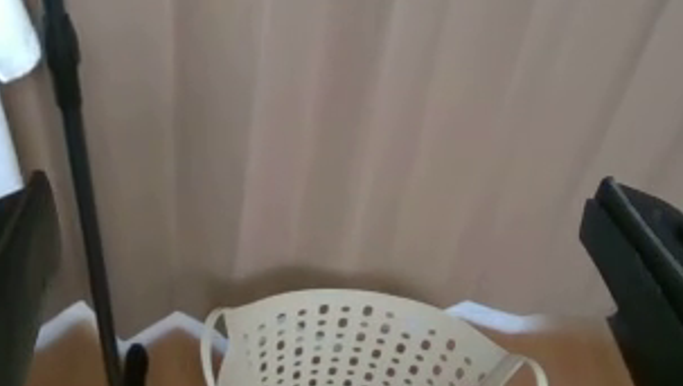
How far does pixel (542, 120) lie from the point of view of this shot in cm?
The depth is 112 centimeters.
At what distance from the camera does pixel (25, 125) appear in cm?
Around 101 centimeters.
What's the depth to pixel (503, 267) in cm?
It's about 137 centimeters away.
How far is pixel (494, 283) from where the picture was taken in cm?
141 centimeters or so.
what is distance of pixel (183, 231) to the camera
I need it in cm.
The depth is 126 centimeters.
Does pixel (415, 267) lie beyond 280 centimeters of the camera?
no
